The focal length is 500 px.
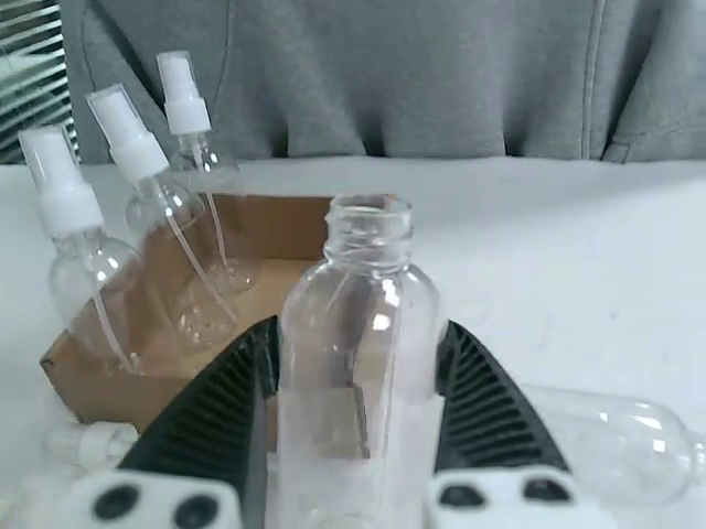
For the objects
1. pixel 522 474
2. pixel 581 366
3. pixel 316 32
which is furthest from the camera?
pixel 316 32

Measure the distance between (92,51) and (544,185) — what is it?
430 mm

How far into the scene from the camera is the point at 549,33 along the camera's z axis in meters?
0.387

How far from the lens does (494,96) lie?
0.430m

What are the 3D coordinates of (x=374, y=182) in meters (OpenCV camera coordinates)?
(0.012, -0.080, 0.481)

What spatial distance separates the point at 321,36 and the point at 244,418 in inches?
15.28

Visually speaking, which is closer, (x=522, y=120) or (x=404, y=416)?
(x=404, y=416)

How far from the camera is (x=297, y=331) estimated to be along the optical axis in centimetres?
12.6

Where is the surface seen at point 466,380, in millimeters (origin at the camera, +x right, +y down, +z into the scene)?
(23, 26, 111)

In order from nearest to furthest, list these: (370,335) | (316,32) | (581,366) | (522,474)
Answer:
1. (522,474)
2. (370,335)
3. (581,366)
4. (316,32)

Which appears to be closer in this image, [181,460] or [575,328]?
[181,460]

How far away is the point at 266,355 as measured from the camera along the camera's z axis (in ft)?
0.406

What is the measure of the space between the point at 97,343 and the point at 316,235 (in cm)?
17.1

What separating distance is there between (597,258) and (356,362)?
0.309 meters

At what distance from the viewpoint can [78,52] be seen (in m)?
0.454

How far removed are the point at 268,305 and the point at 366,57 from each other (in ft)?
0.753

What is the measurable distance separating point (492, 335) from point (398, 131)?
240 millimetres

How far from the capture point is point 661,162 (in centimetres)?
46.9

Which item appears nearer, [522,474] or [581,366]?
[522,474]

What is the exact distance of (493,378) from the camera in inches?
4.32

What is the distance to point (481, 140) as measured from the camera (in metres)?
0.473

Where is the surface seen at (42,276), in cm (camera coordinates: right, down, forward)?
(-24.9, 0.9, 38.8)

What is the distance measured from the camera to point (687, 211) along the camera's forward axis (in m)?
0.412
